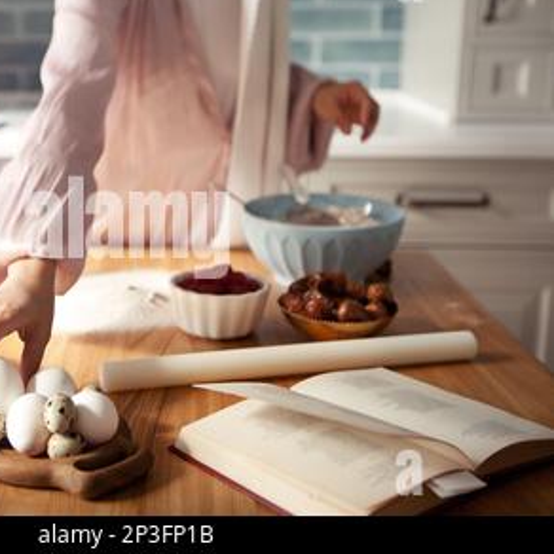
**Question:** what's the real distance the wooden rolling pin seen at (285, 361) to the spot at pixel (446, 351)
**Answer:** about 0.7 feet

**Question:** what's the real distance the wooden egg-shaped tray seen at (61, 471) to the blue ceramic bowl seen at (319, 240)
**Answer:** about 2.2 feet

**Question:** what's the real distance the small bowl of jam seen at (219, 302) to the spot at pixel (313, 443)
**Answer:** about 1.2 feet

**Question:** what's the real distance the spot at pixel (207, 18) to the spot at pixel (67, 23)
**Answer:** about 1.0 feet

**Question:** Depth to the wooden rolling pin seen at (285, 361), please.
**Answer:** about 5.8 feet

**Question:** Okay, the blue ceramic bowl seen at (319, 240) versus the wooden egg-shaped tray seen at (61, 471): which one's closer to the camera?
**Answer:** the wooden egg-shaped tray

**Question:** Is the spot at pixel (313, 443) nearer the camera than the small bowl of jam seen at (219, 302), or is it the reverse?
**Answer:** the spot at pixel (313, 443)

